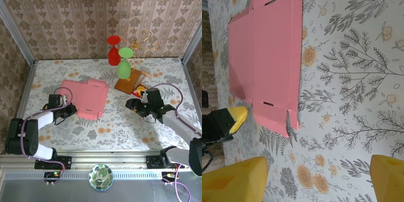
the paper box at (265, 50) horizontal side vs hand - left
the paper box at (265, 50) depth (from camera) - 335 mm
vertical error from the gripper axis to the paper box at (265, 50), wrist view - 23 mm up
